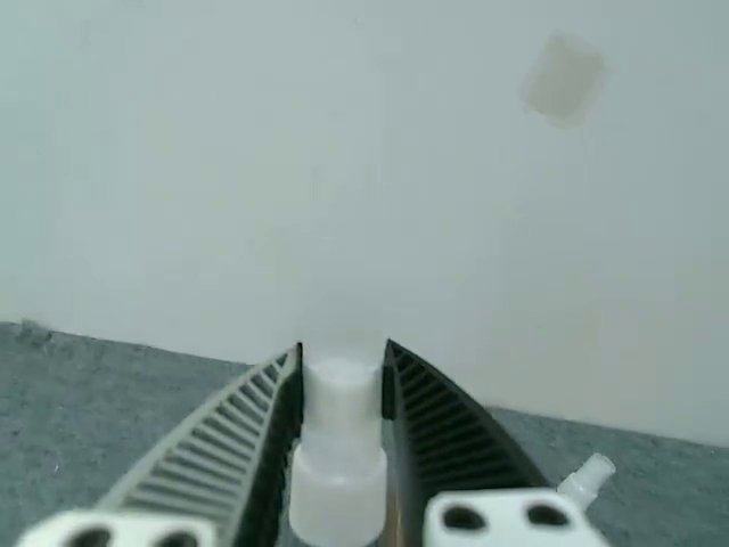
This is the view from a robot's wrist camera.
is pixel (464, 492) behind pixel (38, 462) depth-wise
No
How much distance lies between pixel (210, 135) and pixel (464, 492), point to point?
Approx. 40.8 cm
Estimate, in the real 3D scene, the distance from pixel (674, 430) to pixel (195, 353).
Approx. 60.6 cm
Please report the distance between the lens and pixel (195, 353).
Approx. 54.7 cm
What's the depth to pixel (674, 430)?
Approx. 66.7 cm
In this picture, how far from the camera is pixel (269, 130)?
Approx. 43.5 cm
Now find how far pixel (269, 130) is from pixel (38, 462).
Approx. 31.8 cm
